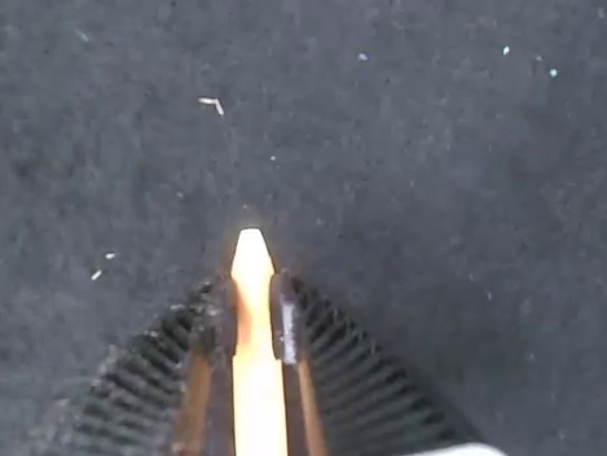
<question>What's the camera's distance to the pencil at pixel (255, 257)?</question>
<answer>12.1 centimeters</answer>
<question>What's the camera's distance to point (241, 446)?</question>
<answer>12.8 centimeters</answer>
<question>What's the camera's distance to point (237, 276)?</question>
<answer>12.2 centimeters</answer>
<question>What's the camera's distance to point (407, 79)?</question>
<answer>11.3 centimeters</answer>
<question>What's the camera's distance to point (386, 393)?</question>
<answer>9.6 centimeters</answer>
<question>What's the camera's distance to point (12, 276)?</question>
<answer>11.8 centimeters</answer>
